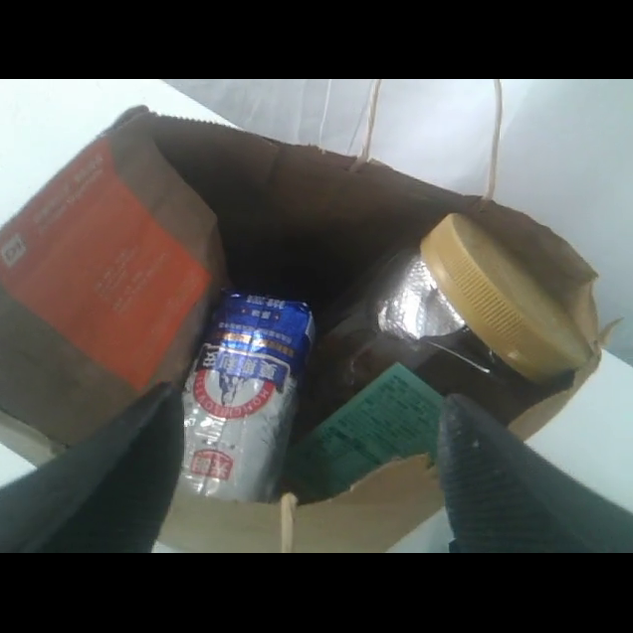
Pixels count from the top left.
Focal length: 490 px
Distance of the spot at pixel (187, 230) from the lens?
0.217 m
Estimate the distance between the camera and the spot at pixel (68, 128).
0.523 m
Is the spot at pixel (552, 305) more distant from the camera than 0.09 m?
Yes
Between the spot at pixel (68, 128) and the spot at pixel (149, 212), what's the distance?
0.414 m
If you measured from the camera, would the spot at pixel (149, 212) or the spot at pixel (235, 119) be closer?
The spot at pixel (149, 212)
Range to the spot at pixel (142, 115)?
0.195 m
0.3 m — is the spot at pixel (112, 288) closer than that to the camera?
Yes
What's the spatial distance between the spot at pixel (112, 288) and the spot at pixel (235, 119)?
0.508 m
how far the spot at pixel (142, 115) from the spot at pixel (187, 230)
0.049 m
